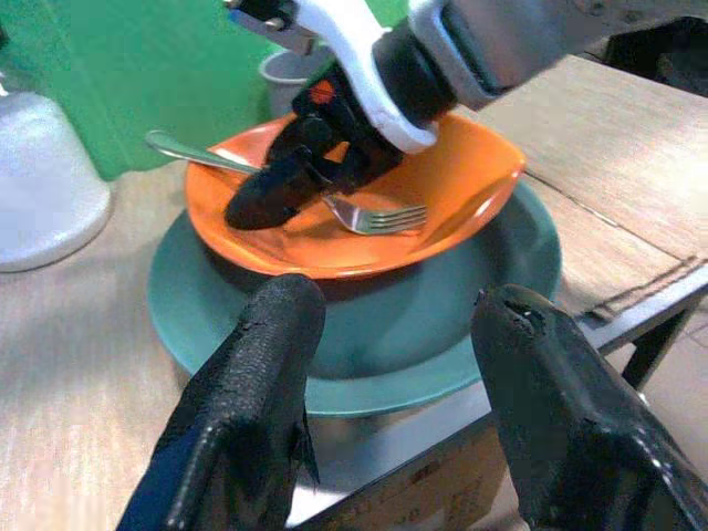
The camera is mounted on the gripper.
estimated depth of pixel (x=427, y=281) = 26.5 cm
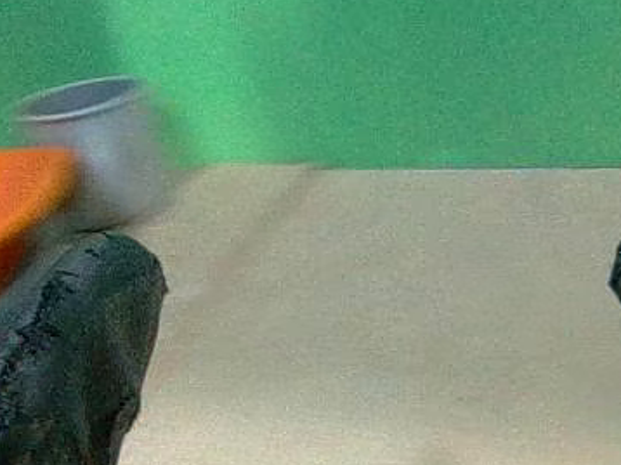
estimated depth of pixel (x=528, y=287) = 33.7 cm
